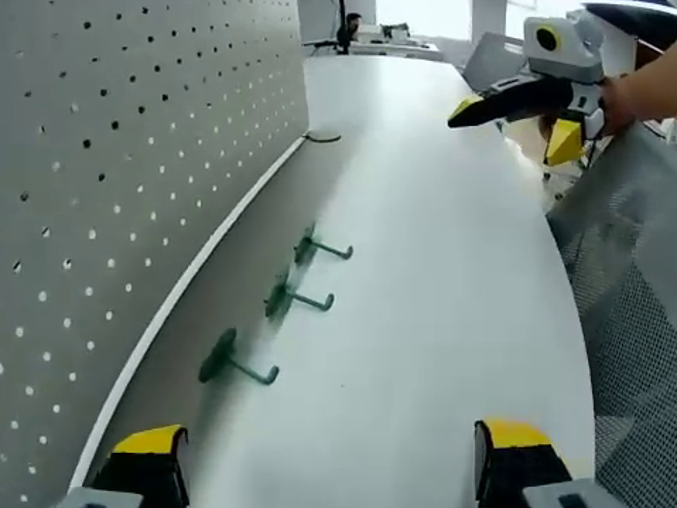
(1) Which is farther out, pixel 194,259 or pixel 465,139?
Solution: Pixel 465,139.
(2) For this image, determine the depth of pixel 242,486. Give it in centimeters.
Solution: Approximately 12.7 cm.
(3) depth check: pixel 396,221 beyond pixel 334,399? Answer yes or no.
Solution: Yes.
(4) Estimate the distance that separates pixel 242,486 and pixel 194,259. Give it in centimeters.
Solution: Approximately 19.5 cm.
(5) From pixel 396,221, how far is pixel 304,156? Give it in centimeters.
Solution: Approximately 19.4 cm.
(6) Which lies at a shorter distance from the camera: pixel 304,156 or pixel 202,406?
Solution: Pixel 202,406.
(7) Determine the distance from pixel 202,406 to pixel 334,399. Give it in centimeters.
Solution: Approximately 8.8 cm.
